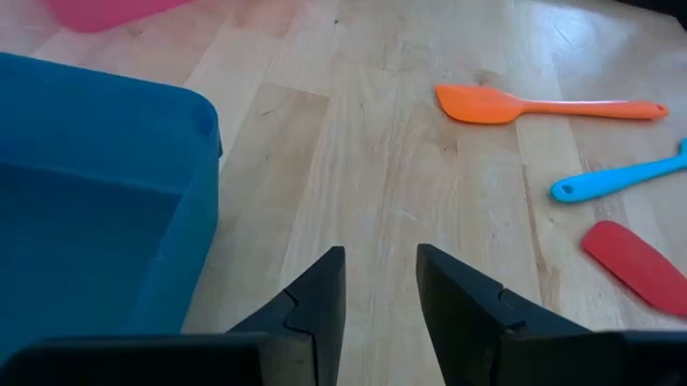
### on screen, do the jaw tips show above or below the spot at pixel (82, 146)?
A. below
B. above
A.

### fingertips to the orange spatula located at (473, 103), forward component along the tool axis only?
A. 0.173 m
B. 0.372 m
A.

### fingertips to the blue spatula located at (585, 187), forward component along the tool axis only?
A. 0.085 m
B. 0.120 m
B.

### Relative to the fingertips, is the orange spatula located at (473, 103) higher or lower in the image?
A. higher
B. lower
A.

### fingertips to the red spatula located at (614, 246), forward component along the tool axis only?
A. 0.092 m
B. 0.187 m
A.

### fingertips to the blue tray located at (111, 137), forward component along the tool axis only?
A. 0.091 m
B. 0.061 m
B.

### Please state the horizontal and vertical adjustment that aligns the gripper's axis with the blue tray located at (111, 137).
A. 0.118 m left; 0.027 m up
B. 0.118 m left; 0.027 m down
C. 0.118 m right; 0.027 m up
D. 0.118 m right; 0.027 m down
A.

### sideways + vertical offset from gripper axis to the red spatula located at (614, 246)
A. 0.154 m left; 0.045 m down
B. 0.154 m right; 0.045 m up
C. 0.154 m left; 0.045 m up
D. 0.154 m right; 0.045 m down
D.

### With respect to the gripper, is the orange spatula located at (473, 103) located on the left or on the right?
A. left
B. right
B.

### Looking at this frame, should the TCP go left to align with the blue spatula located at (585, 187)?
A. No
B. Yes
A.

